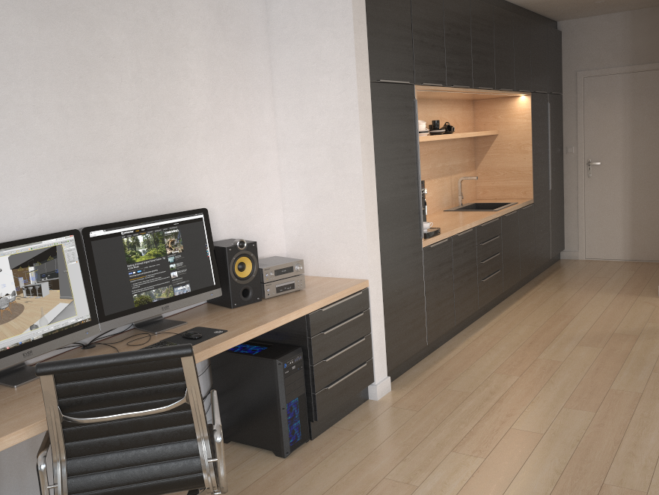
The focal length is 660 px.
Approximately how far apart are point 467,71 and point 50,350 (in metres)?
3.73

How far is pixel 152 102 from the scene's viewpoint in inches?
129

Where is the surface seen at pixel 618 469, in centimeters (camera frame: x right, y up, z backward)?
(133, -102, -304)

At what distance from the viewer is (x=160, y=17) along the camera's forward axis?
331cm

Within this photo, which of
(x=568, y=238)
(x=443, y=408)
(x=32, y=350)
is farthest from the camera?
(x=568, y=238)

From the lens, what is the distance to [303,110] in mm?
3972

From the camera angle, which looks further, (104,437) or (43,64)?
(43,64)

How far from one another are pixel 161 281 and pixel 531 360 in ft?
8.67

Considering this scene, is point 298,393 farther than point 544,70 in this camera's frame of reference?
No

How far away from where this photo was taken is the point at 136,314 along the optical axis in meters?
3.04

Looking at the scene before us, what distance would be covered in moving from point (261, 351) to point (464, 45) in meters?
2.98

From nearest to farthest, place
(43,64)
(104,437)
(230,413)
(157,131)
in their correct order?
(104,437), (43,64), (157,131), (230,413)

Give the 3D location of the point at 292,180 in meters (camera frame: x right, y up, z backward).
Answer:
(-0.23, 0.41, -4.11)

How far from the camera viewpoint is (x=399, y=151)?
420cm

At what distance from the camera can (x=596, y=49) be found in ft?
23.7

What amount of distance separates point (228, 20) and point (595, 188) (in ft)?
17.2

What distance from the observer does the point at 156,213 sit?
3324 mm

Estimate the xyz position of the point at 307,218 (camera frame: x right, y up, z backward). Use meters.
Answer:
(-0.13, 0.18, -4.09)

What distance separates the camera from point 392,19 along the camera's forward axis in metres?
4.08

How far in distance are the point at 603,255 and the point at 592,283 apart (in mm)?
1184

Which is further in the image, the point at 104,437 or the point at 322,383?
the point at 322,383

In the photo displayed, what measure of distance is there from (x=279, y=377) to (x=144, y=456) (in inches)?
46.1

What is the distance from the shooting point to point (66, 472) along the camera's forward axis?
215 centimetres
